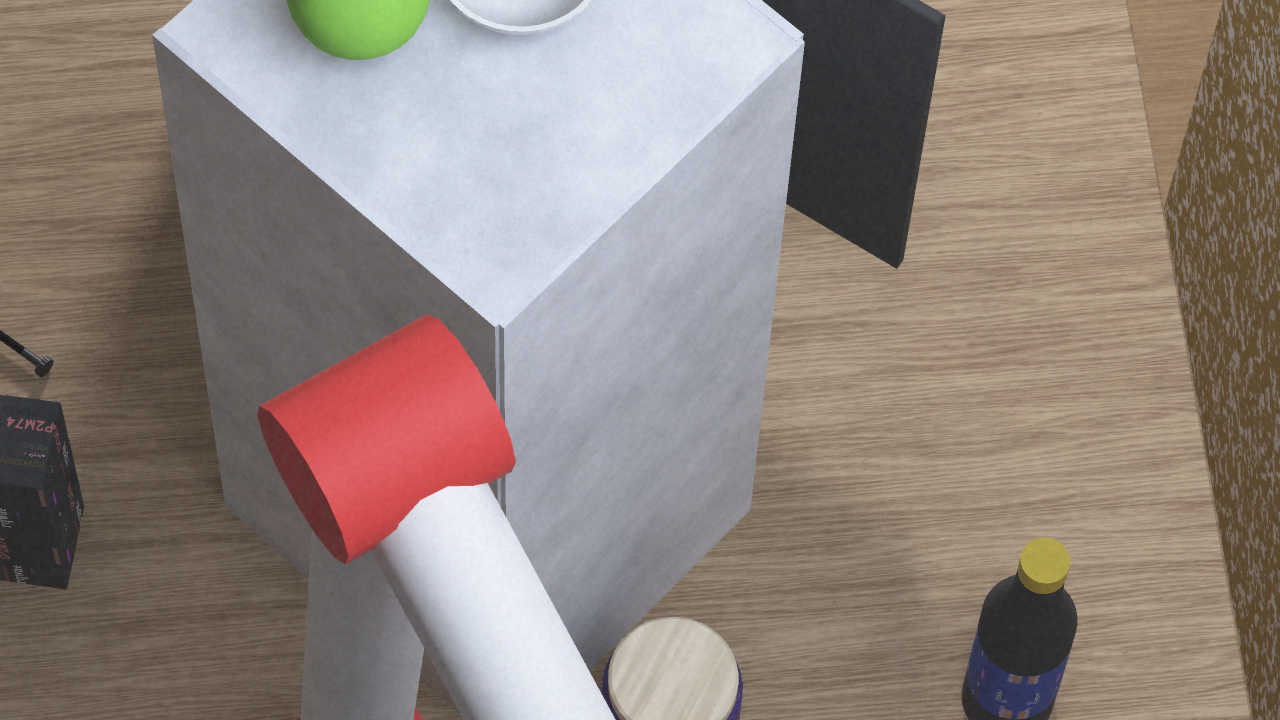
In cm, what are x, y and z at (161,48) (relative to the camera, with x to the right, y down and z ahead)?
(-25.4, -16.5, 234.5)

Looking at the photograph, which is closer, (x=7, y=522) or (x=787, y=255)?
(x=7, y=522)

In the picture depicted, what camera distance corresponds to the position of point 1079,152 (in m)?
3.04

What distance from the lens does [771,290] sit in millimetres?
2612

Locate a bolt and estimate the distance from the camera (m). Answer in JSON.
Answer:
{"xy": [28, 355], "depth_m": 2.942}

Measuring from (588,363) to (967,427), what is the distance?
578mm

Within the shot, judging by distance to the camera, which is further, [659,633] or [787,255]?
[787,255]

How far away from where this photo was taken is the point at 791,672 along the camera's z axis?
2.87 m

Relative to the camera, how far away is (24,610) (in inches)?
113.17

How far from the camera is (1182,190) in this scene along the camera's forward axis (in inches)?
144.50

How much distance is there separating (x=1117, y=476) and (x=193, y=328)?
2.053ft

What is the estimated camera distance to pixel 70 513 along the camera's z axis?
285.3 cm

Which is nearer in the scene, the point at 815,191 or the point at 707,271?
the point at 707,271

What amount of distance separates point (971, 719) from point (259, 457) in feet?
1.61

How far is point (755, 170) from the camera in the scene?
7.974ft

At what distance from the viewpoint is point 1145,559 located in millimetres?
2908

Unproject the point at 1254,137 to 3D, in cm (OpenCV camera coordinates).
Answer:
(46.9, -17.0, 336.6)

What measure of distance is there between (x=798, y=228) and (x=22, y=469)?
0.58 metres
